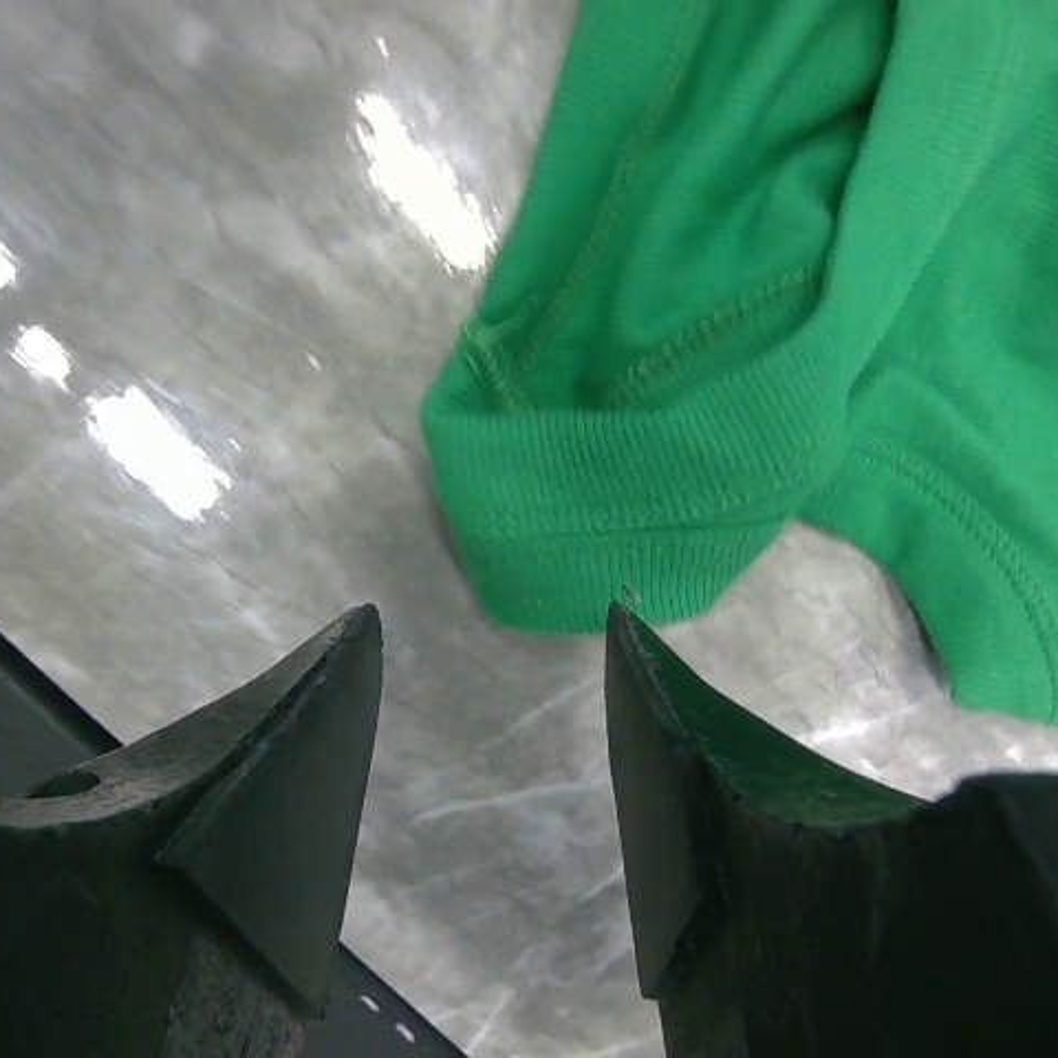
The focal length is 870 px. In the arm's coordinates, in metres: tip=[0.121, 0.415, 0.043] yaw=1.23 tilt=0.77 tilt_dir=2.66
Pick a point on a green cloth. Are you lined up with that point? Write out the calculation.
Green cloth: pixel (851, 265)
Spot straight below the gripper: (477, 601)
Offset right in the image ≈ 0.073 m
Offset up in the image ≈ 0.066 m
Image right, in the arm's axes = (cos(yaw), sin(yaw)) = (cos(1.23), sin(1.23)) = (0.334, 0.942)
Image up, in the arm's axes = (-sin(yaw), cos(yaw)) = (-0.942, 0.334)
Move = offset right × image right + offset up × image up = 0.073 × (0.334, 0.942) + 0.066 × (-0.942, 0.334) = (-0.038, 0.091) m
Target = tip + move = (0.121, 0.415) + (-0.038, 0.091) = (0.083, 0.506) m
Distance to move = √((-0.038)² + 0.091²) = 0.099 m
Lined up (within 0.02 m)? 0.099 ≥ 0.02, so no
